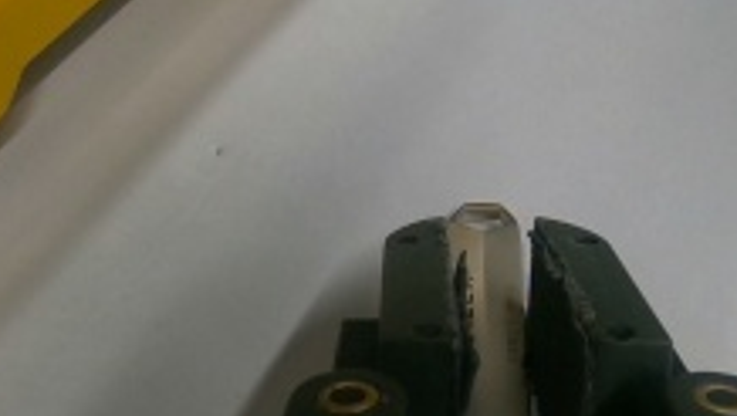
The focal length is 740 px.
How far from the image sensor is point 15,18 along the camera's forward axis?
12.0 centimetres

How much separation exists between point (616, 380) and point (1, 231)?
0.332 ft

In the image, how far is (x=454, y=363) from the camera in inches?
3.03

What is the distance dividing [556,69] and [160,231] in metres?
0.081

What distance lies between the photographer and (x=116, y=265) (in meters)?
0.122

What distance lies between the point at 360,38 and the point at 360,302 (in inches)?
2.27

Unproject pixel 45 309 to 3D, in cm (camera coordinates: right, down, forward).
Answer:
(-5.0, 1.6, 11.8)

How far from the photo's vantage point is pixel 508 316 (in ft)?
0.307

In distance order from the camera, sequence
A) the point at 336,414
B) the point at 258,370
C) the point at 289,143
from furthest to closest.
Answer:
the point at 289,143
the point at 258,370
the point at 336,414

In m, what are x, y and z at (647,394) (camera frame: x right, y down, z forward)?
(0.028, 0.019, 0.072)

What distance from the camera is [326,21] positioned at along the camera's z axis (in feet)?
0.495

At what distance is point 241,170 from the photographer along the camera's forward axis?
0.433 ft

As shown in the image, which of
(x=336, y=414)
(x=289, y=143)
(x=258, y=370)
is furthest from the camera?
(x=289, y=143)

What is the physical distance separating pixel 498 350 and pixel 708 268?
53mm

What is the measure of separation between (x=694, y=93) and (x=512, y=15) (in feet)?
0.132

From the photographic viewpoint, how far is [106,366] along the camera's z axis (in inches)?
4.45

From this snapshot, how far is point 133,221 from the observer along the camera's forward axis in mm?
126

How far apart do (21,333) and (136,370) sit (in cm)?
1.9

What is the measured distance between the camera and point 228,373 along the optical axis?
0.370 feet

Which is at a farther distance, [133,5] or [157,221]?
[133,5]

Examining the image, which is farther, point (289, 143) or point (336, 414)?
point (289, 143)

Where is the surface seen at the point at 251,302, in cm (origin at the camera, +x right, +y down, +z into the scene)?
(-1.8, 1.5, 11.9)

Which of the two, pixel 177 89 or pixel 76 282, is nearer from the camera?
pixel 76 282
